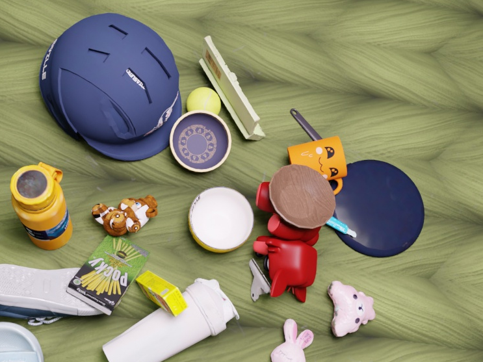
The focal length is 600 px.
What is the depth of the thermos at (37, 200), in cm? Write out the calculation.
Edges: (32, 165), (48, 250)
Physical size parallel to the image plane ≈ 13.8 cm
Apparent size = √((48 - 32)² + (250 - 165)²) = 86 px
Distance = focal length · physical size / apparent size = 600 · 13.8 / 86 = 96.3 cm
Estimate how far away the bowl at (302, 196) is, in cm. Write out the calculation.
Edges: (268, 196), (334, 196)
Physical size parallel to the image plane ≈ 10.9 cm
Apparent size = 334 - 268 = 66 px
Distance = focal length · physical size / apparent size = 600 · 10.9 / 66 = 99.1 cm
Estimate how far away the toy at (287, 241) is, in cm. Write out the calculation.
Edges: (262, 181), (256, 300)
Physical size parallel to the image plane ≈ 20.8 cm
Apparent size = √((262 - 256)² + (300 - 181)²) = 119 px
Distance = focal length · physical size / apparent size = 600 · 20.8 / 119 = 104.9 cm
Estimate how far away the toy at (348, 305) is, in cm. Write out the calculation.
Edges: (338, 281), (338, 337)
Physical size parallel to the image plane ≈ 10.2 cm
Apparent size = 337 - 281 = 56 px
Distance = focal length · physical size / apparent size = 600 · 10.2 / 56 = 109.3 cm
